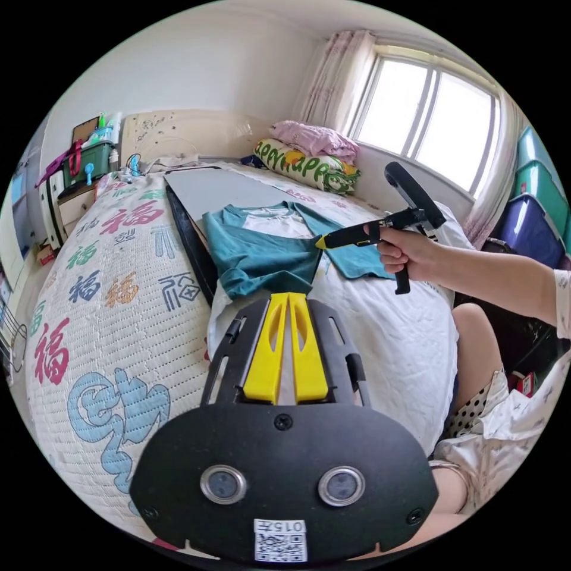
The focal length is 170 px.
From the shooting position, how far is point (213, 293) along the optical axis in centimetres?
27.7

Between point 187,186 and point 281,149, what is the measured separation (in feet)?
4.52

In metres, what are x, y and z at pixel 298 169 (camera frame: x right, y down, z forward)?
(0.101, -1.192, 1.378)

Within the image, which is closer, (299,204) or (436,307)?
(436,307)

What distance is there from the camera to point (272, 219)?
0.51m

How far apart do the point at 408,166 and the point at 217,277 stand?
80.64 inches

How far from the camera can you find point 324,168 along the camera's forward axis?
1.26 metres

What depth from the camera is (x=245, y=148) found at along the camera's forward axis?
1.78 metres

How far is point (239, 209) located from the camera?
52.0 cm

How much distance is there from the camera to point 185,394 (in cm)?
16.6

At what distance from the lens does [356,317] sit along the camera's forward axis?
29.7 cm

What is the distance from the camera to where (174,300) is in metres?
0.25

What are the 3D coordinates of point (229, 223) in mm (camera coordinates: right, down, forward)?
(-167, -197, 438)

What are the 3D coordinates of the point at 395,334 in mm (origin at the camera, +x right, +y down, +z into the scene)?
(216, 84, 291)

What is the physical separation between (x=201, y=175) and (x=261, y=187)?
53.8cm

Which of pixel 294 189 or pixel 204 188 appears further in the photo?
pixel 294 189

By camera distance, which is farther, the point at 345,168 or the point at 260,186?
the point at 345,168

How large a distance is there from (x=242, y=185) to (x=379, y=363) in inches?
38.79

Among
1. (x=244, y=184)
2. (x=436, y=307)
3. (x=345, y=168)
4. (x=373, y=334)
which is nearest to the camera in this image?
(x=373, y=334)

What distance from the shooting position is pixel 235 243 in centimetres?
36.6

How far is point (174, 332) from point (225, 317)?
8.4cm

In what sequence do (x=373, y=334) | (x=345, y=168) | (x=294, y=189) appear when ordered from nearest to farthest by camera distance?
(x=373, y=334) < (x=294, y=189) < (x=345, y=168)

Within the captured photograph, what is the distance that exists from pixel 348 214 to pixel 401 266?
0.84 m
